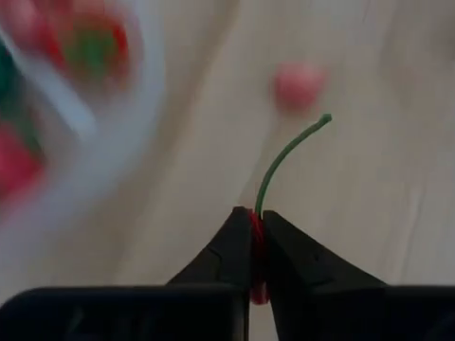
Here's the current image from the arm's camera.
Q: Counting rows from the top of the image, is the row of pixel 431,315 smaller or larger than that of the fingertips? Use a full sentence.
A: The row number is larger for pixel 431,315.
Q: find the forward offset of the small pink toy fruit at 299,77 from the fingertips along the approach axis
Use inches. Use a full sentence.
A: The gripper's remaining advance to be level with the small pink toy fruit at 299,77 is 3.5in.
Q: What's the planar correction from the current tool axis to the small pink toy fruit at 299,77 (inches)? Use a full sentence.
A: The in-plane displacement from the gripper axis to the small pink toy fruit at 299,77 amounts to 1.2in to the right and 1.9in up.
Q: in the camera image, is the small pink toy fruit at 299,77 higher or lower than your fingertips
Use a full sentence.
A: The small pink toy fruit at 299,77 is higher in the camera image.
